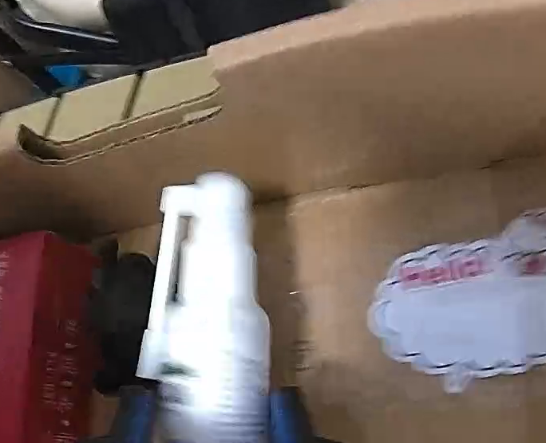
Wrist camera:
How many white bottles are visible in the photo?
One white bottle.

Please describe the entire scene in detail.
The photo looks down into an open cardboard box. A white plastic bottle with a nozzle-like top is in the centre, with a red package with printed text and a dark object to its left, and a white scallop-edged item with pink-red lettering to its right. Beyond the rim of the box, dark and indistinct items are visible in the background.

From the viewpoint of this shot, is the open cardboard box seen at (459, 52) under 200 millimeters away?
Yes

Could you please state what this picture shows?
The picture shows the inside of a cardboard box holding several items, including a white bottle, a red package and a white scallop-edged item.

